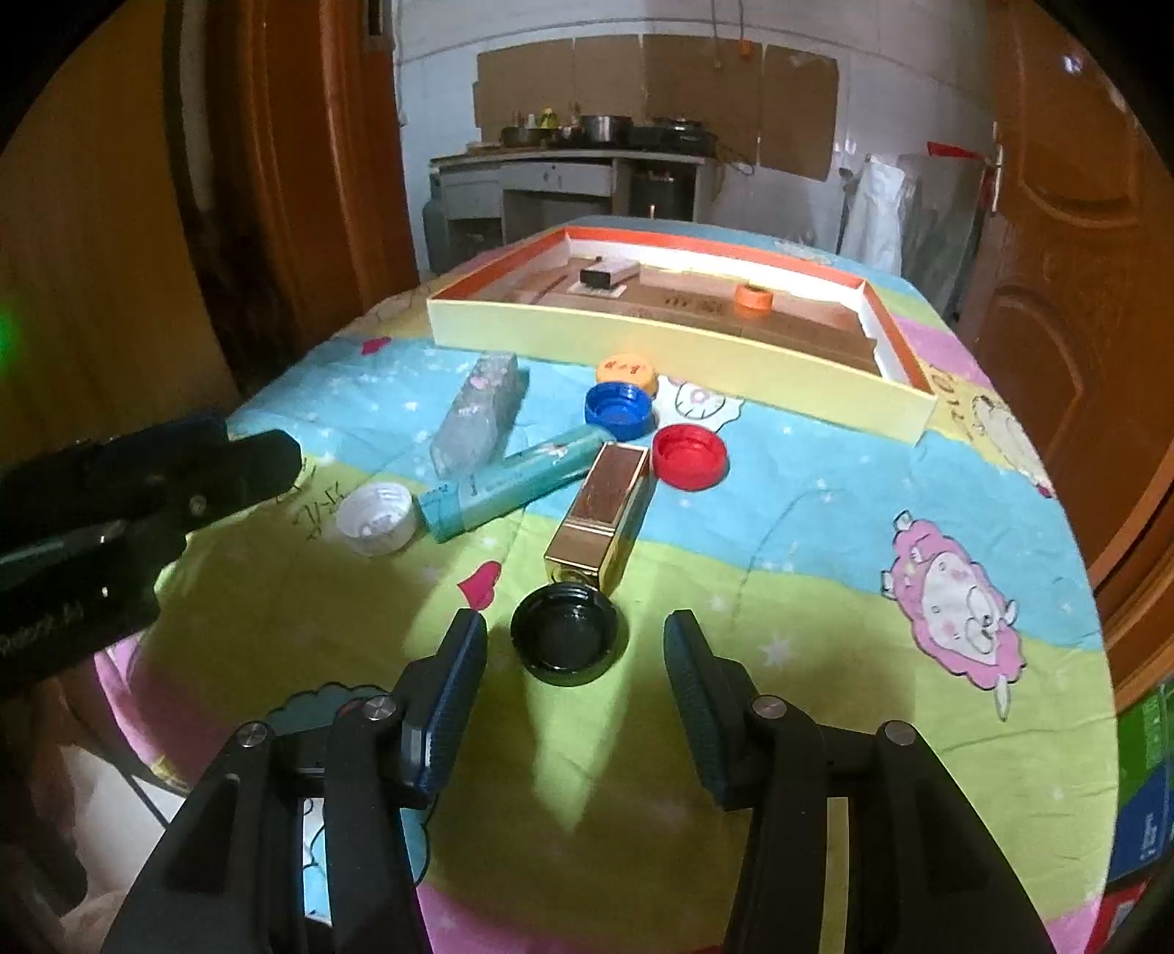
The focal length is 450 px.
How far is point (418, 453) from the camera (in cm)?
19.5
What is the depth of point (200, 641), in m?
0.123
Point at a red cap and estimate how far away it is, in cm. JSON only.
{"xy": [690, 459], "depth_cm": 18.1}
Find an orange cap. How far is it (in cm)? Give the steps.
Pixel: (633, 369)
Edge pixels: (600, 363), (657, 378)
Size in pixels = √((657 - 600)² + (378 - 363)²) = 59 px
Actual size ≈ 3.0 cm
Distance from the camera = focal length × actual size / size in pixels = 450 × 3.0 / 59 = 22.9 cm
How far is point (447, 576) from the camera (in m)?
0.149
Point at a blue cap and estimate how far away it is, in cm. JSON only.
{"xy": [617, 405], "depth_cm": 20.9}
